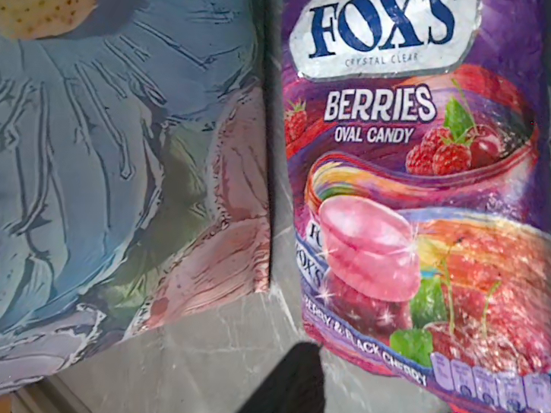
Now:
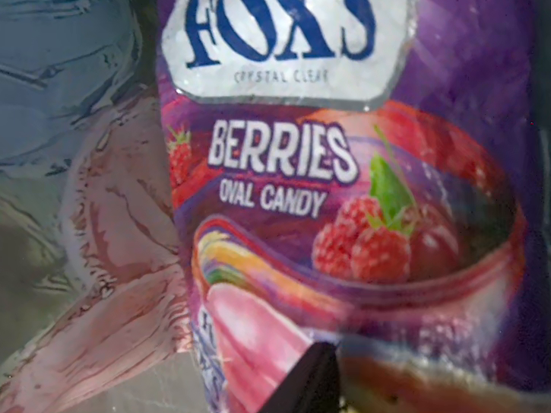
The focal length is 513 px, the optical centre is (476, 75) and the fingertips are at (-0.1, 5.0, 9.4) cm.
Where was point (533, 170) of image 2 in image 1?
[544, 106]
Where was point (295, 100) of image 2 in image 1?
[391, 74]
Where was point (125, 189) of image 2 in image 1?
[241, 150]
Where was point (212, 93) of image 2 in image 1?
[326, 74]
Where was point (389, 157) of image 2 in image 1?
[460, 97]
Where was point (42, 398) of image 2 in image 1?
[179, 296]
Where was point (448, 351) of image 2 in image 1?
[493, 207]
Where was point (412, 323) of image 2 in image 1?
[471, 193]
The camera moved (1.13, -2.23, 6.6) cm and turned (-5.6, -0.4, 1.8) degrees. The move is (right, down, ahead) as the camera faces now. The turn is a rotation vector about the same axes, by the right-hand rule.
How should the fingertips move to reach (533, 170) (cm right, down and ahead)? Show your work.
Same point in image 1: (544, 106)
Lens distortion: small
Corrected for the turn = (544, 106) rotated by (5.6, 0.4, -1.8) degrees = (548, 54)
Shift in y = 54 - 170 = -116 px
Pixels from centre = 54 - 75 = -21 px
Depth = (focal length * move down - pixels from centre * move ahead) / shift = (513 * (-2.23) - (-21) * 6.6) / (-116) = (-1143.99 - (-138.6)) / (-116) = -1005.39 / (-116) = 8.7 cm
Right of the camera = (x - centre x) * depth / focal length = (533 - 476) * 8.7 / 513 = 1.0 cm
Down from the camera = (y - centre y) * depth / focal length = (170 - 75) * 8.7 / 513 = 1.6 cm
From the fingertips = (right, down, depth) - fingertips = (1.0, 1.6, 8.7) - (-0.1, 5.0, 9.4) = (1.1, -3.4, -0.7) cm
Between the fingers? no
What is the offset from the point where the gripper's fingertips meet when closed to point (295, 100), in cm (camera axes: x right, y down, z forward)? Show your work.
Same point in image 1: (391, 74)
Lens distortion: small
Corrected for the turn = (391, 74) rotated by (5.6, 0.4, -1.8) degrees = (394, 26)
Shift in x = 394 - 295 = 99 px
Pixels from centre = 394 - 476 = -82 px
Depth = (focal length * move right - pixels from centre * move ahead) / shift = (513 * 1.13 - (-82) * 6.6) / 99 = (579.69 - (-541.2)) / 99 = 1120.89 / 99 = 11.3 cm
Right of the camera = (x - centre x) * depth / focal length = (295 - 476) * 11.3 / 513 = -4.0 cm
Down from the camera = (y - centre y) * depth / focal length = (100 - 75) * 11.3 / 513 = 0.6 cm
From the fingertips = (right, down, depth) - fingertips = (-4.0, 0.6, 11.3) - (-0.1, 5.0, 9.4) = (-3.9, -4.4, 1.9) cm
Between the fingers? no
